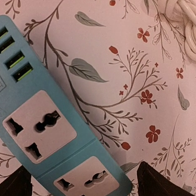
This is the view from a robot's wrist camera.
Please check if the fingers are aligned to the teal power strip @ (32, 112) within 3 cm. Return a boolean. false
